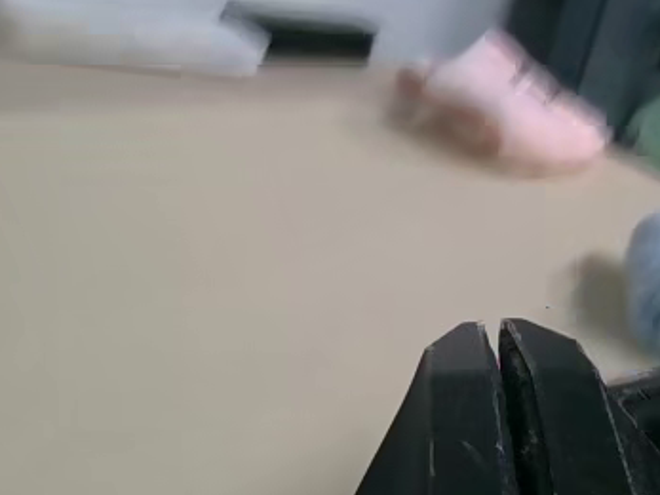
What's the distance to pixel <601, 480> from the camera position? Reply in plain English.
The depth is 0.061 m.
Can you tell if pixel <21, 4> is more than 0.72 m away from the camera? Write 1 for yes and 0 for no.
0
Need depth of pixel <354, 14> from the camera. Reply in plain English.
0.882 m, roughly.
